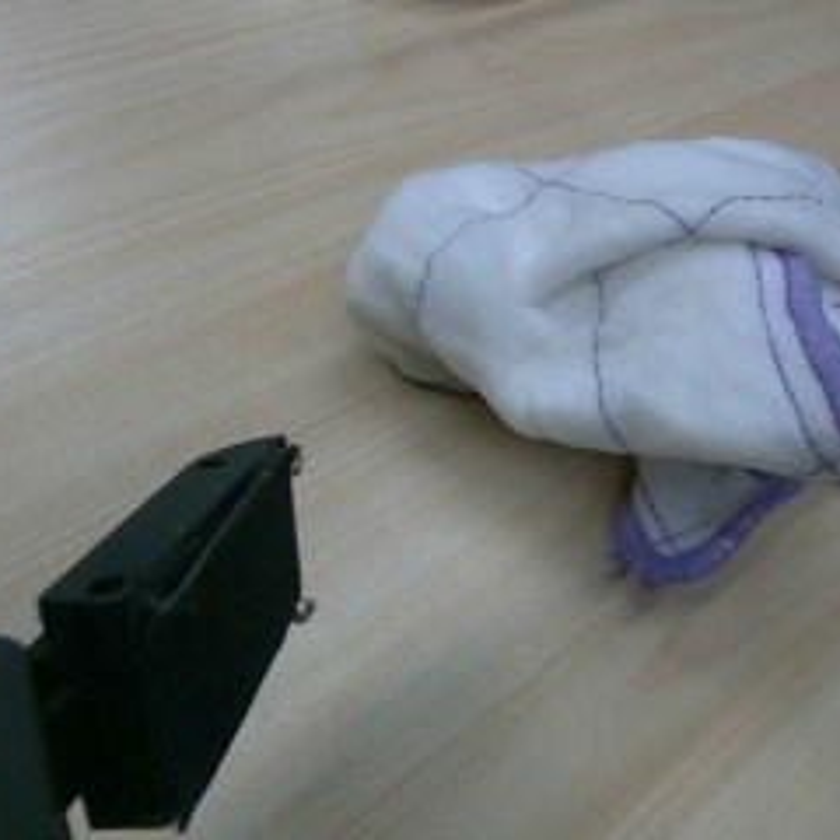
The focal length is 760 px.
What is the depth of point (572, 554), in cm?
15.6
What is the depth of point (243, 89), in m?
0.224
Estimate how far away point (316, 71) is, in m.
0.236
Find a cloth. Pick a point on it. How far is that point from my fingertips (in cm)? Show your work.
Where the fingertips would meet: pixel (593, 470), depth ≈ 11.4 cm
Cloth: pixel (659, 288), depth ≈ 14.5 cm
Forward = object depth - fingertip depth = 14.5 - 11.4 = 3.1 cm
Right of the fingertips ≈ 1.5 cm
Down from the fingertips ≈ -3.2 cm
Distance = √(forward² + right² + down²) = √(3.1² + 1.5² + (-3.2)²) = 4.7 cm
